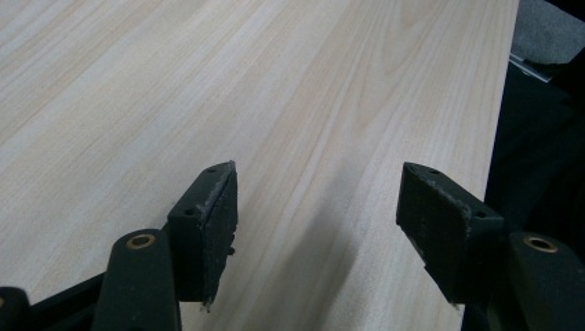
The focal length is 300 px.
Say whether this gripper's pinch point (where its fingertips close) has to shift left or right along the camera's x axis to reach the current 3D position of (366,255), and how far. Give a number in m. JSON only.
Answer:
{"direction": "right", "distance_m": 0.021}

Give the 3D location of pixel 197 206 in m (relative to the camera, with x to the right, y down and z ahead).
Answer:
(-0.022, 0.009, 0.070)

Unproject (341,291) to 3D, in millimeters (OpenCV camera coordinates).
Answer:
(19, 49, 117)

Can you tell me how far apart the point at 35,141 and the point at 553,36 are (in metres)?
1.821

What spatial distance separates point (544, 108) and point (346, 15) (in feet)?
0.775

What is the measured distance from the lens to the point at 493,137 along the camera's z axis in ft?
0.535

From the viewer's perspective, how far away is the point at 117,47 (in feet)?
0.448

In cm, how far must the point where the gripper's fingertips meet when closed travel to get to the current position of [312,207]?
1.7

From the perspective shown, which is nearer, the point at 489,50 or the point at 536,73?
the point at 489,50

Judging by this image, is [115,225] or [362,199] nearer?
[115,225]

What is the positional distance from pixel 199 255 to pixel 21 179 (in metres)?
0.089

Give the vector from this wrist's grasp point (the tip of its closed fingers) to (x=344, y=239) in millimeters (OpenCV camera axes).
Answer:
(12, 23, 11)

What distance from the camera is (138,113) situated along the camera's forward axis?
12.7cm

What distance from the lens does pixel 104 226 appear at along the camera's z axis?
108mm

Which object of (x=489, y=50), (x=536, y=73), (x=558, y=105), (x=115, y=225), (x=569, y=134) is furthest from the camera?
(x=536, y=73)

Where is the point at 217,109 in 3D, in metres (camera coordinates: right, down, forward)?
(-0.034, -0.025, 0.135)

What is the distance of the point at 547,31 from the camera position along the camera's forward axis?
131.6 cm

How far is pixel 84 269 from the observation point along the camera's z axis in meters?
0.102

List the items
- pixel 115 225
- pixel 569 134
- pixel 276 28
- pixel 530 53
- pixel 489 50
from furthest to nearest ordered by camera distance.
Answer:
pixel 530 53, pixel 569 134, pixel 489 50, pixel 276 28, pixel 115 225

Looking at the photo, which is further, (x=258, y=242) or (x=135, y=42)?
(x=135, y=42)

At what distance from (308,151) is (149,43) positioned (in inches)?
3.57

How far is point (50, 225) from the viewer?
0.344ft

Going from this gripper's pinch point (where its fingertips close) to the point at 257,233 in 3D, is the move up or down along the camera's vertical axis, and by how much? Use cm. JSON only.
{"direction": "down", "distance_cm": 1.9}

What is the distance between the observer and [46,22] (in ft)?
0.439

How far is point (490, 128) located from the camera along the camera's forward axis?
165mm

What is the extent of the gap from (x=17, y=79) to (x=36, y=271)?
0.079 metres

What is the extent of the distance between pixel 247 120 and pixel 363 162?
0.057 metres
